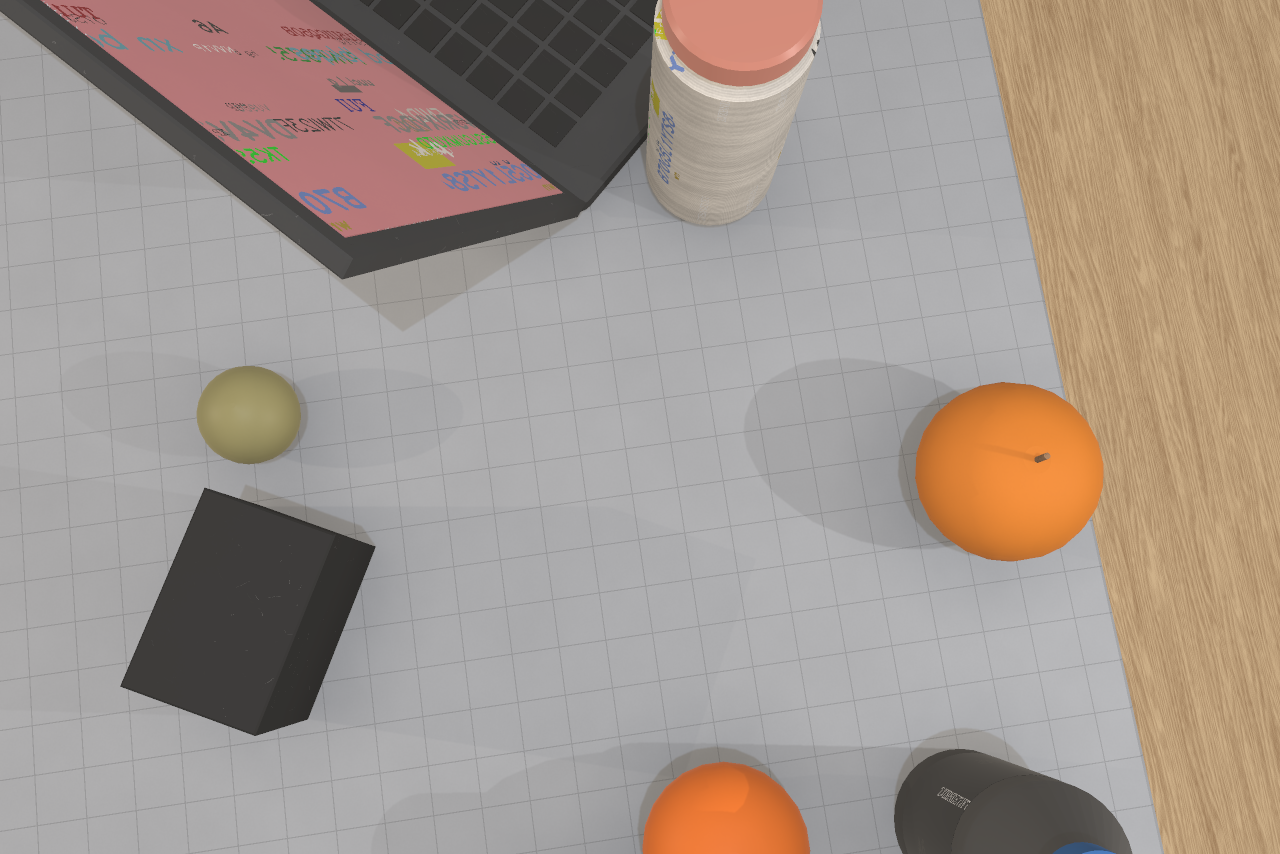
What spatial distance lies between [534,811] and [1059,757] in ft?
0.754

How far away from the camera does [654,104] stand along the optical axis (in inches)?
17.34

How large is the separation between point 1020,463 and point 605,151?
0.764 ft

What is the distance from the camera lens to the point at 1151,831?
18.86 inches

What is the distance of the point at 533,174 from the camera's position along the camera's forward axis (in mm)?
499

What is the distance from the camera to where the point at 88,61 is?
13.54 inches

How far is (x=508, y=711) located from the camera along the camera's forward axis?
0.483 m

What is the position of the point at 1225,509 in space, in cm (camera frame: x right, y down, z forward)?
(68.9, 9.7, 130.1)

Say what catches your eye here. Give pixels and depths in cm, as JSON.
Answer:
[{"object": "ball", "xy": [248, 414], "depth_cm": 46.1}]

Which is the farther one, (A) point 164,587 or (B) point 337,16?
(B) point 337,16

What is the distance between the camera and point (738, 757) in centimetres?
48.1

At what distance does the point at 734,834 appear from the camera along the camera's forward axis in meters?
0.418

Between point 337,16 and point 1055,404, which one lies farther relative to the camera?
point 337,16

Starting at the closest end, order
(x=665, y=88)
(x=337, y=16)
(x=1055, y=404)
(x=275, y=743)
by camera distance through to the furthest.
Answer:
(x=665, y=88) < (x=1055, y=404) < (x=275, y=743) < (x=337, y=16)

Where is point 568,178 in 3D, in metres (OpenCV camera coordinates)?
(-0.033, -0.115, 0.513)

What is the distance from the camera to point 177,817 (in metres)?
0.473

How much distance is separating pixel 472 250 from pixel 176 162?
0.147 meters

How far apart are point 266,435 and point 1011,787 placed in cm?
32.2
